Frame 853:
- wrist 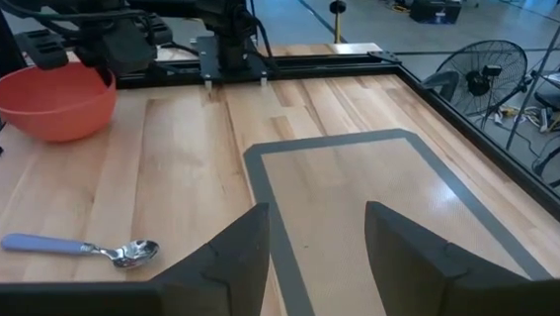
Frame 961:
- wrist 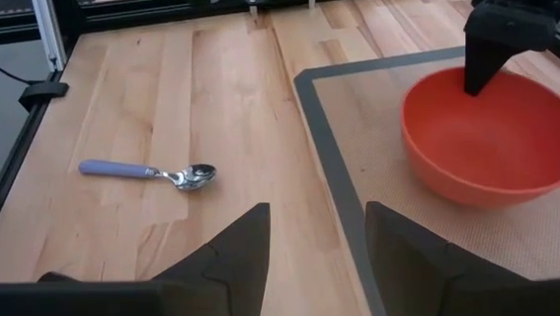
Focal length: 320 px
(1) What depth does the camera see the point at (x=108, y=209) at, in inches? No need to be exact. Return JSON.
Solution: {"estimate_in": 13}
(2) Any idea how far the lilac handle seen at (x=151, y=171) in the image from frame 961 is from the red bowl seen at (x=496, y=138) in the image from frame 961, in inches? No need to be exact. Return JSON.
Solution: {"estimate_in": 15}
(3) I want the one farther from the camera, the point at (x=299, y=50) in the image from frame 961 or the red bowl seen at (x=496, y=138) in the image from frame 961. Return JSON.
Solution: {"estimate": "point at (x=299, y=50) in the image from frame 961"}
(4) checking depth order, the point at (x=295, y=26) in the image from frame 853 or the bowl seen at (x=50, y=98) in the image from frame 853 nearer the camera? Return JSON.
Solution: {"estimate": "bowl seen at (x=50, y=98) in the image from frame 853"}
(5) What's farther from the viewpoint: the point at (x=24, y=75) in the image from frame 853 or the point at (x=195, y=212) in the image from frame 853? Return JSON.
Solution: {"estimate": "point at (x=24, y=75) in the image from frame 853"}
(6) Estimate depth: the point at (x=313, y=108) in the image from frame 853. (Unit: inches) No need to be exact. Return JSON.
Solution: {"estimate_in": 23}
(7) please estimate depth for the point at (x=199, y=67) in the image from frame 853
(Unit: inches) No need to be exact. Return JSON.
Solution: {"estimate_in": 25}
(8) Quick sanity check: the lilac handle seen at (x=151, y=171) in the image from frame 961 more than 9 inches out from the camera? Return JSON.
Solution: {"estimate": true}
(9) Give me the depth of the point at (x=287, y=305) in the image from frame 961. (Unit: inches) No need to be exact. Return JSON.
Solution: {"estimate_in": 10}
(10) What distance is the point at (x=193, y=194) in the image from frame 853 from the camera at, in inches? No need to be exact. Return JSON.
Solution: {"estimate_in": 16}
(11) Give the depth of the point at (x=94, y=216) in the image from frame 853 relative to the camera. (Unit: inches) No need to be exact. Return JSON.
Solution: {"estimate_in": 15}
